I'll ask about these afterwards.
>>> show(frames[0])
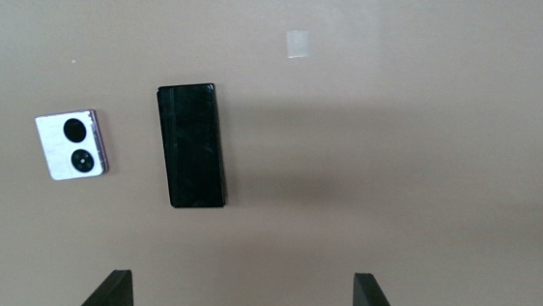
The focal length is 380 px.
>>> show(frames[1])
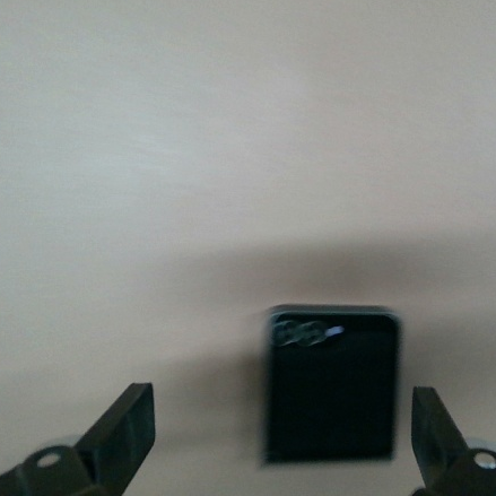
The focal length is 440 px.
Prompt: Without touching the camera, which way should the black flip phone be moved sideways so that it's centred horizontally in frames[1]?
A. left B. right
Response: A

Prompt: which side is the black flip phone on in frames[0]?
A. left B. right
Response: A

